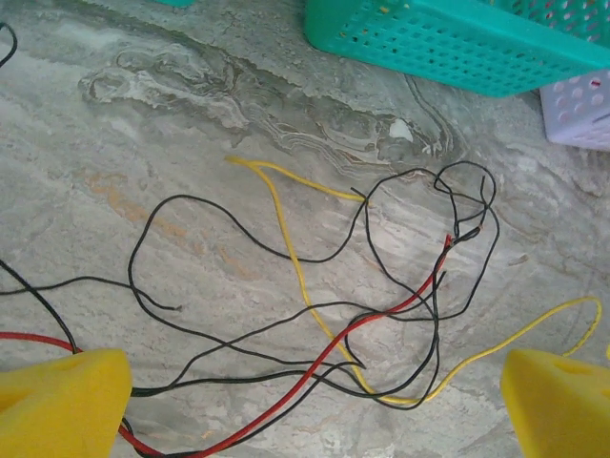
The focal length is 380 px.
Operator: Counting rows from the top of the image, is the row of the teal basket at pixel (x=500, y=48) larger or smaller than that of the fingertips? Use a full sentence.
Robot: The row number is smaller for the teal basket at pixel (x=500, y=48).
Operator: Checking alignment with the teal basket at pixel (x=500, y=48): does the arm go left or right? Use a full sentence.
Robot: Relative to the gripper, the teal basket at pixel (x=500, y=48) is on the right.
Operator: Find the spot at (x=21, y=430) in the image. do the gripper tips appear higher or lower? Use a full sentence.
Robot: In the image, the gripper tips appear higher than the spot at (x=21, y=430).
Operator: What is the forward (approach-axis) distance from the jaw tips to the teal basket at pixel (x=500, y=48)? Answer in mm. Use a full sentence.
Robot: Looking down the gripper's axis, the fingertips are behind the teal basket at pixel (x=500, y=48) by 203 millimetres.
